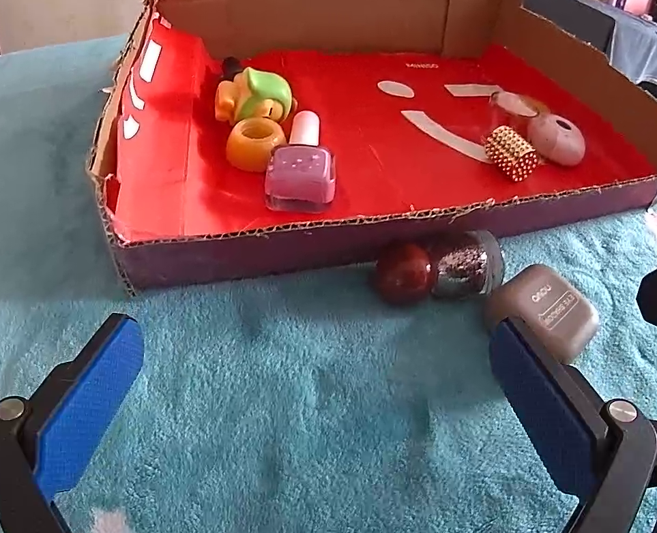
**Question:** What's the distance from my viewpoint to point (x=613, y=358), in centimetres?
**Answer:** 16.9 cm

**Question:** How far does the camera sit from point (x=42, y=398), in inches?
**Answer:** 2.7 in

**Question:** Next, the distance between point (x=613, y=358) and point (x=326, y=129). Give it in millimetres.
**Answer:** 219 mm

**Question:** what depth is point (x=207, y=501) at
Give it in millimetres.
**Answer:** 120 mm

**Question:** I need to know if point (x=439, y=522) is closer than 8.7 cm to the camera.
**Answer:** No

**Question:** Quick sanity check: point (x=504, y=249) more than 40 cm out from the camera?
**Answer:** No

